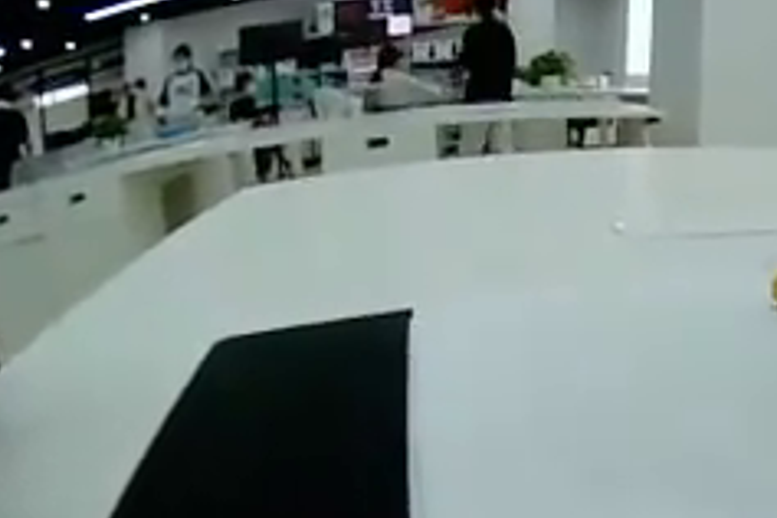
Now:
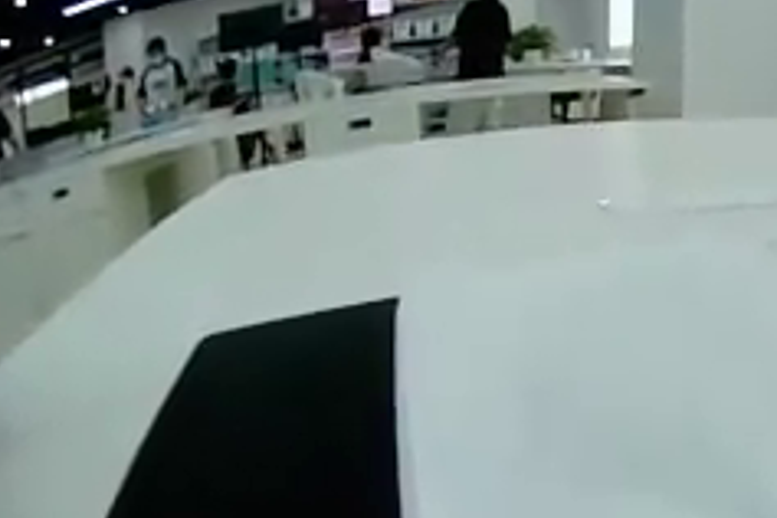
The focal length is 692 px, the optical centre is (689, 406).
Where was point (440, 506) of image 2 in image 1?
[449, 508]
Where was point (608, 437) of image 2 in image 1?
[617, 447]
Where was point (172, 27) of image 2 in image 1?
[193, 38]
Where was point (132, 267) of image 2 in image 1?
[145, 272]
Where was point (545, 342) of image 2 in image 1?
[557, 356]
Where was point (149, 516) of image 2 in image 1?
[157, 508]
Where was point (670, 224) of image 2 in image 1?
[683, 247]
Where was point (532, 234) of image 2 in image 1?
[546, 253]
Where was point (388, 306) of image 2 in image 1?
[401, 318]
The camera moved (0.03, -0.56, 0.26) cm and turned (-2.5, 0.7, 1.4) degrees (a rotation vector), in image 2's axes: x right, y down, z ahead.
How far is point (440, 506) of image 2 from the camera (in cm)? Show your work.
Same point in image 1: (449, 508)
Lens distortion: too large to triangulate
Depth by eye ≈ 18.1 cm
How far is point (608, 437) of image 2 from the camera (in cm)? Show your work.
Same point in image 1: (617, 447)
Lens distortion: small
Without the rotation = (617, 447) rotated by (2.5, -0.7, -1.4) degrees = (609, 419)
Disparity in y = 419 - 437 = -18 px
Pixels from centre = 419 - 406 = 13 px
Depth = (focal length · move down - pixels from centre · move ahead) / disparity = (692 · (-0.56) - 13 · 0.26) / (-18) = (-387.52 - 3.38) / (-18) = -390.9 / (-18) = 21.7 cm
